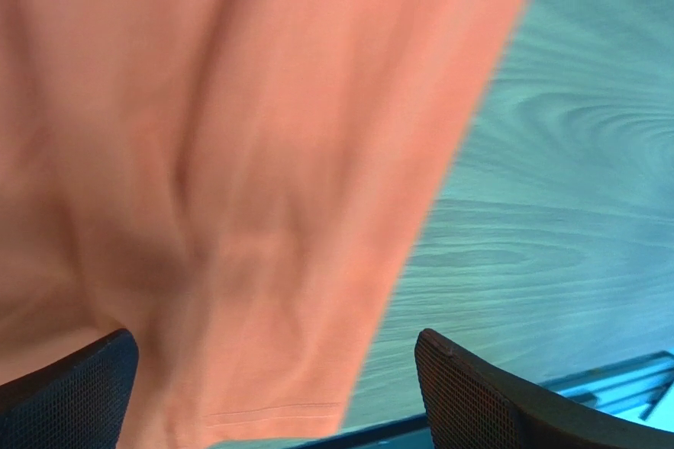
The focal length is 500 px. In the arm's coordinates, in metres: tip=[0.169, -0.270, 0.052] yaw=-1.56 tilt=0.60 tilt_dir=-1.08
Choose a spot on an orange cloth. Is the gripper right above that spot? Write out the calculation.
Orange cloth: pixel (149, 166)
Spot straight below the gripper: (223, 282)
Error right in the image ≈ -0.018 m
Error up in the image ≈ 0.046 m
Image right, in the arm's axes = (cos(yaw), sin(yaw)) = (cos(-1.56), sin(-1.56)) = (0.011, -1.000)
Image up, in the arm's axes = (-sin(yaw), cos(yaw)) = (1.000, 0.011)
Move = error right × image right + error up × image up = -0.018 × (0.011, -1.000) + 0.046 × (1.000, 0.011) = (0.046, 0.019) m
New position = tip + move = (0.169, -0.270) + (0.046, 0.019) = (0.215, -0.251) m
Distance to move = √(0.046² + 0.019²) = 0.050 m
Lined up (within 0.02 m)? 0.050 ≥ 0.02, so no
